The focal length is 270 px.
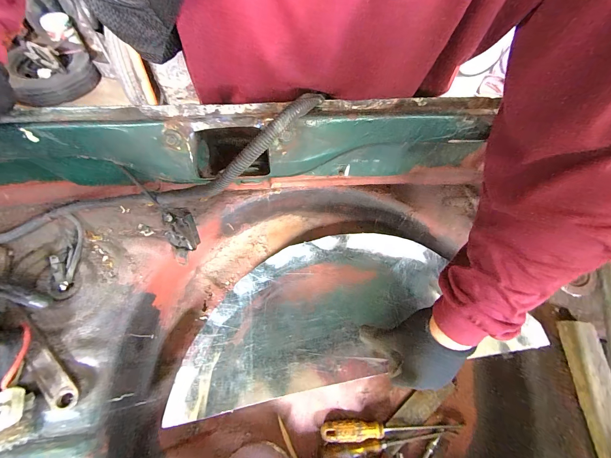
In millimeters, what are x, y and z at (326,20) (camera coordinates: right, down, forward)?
(15, -144, 187)

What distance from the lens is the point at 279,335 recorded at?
1.500 feet

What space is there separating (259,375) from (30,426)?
0.915 ft

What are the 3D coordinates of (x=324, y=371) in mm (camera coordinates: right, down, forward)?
(29, 210, 401)

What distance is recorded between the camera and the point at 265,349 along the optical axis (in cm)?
44.8

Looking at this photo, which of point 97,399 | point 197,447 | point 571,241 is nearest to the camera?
point 571,241

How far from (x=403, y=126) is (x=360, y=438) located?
47.1cm

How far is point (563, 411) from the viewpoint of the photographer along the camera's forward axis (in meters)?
0.38

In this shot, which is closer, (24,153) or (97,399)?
(24,153)

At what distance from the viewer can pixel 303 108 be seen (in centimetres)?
24.7

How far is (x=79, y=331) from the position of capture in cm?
38.6

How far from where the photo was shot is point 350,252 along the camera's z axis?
0.54 metres

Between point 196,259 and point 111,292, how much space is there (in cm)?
14.6

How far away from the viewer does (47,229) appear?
45.1cm

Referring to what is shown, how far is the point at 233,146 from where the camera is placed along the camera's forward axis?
351 millimetres

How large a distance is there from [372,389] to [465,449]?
0.551 ft

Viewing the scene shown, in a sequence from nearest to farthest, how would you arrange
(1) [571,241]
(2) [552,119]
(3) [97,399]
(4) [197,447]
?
(2) [552,119], (1) [571,241], (3) [97,399], (4) [197,447]

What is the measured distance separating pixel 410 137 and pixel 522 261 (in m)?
0.16

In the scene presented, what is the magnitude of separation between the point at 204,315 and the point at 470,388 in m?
0.51

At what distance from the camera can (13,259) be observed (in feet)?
1.38

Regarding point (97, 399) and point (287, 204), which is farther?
point (287, 204)

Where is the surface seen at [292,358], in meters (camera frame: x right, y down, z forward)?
(-0.021, 0.202, 0.423)

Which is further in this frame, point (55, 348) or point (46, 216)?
point (46, 216)
